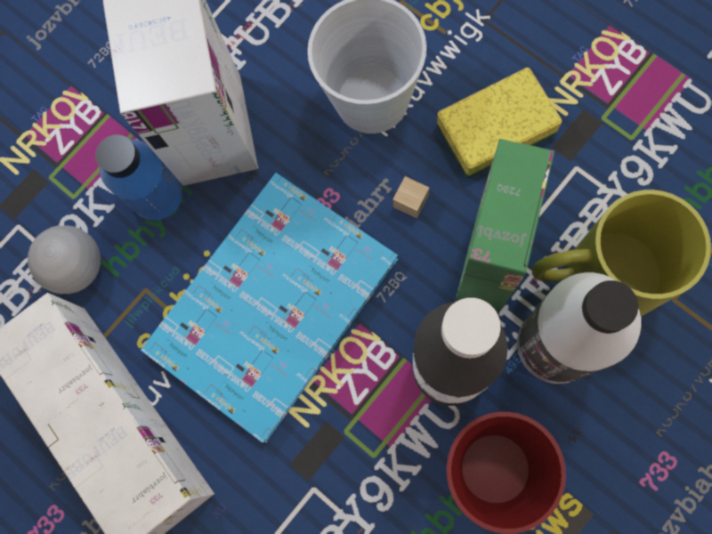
Okay, point (367, 125) versus the box at pixel (180, 87): which one's closer to the camera?
box at pixel (180, 87)
Okay, point (156, 445) versus the cup at pixel (368, 60): which one's closer to the camera?
point (156, 445)
What depth would a depth sensor at the camera report for the mug at pixel (640, 248) in mm?
647
What's the depth of the block at pixel (410, 197) in this frame in mm?
651
How far does the camera sit from point (448, 79) in mm?
696
what is distance of point (287, 361) to the camera
Answer in mm.
634
How far away from the viewer does point (208, 159) sit in mm?
647
If I'm looking through this camera, how far away is point (473, 440) in mm?
615
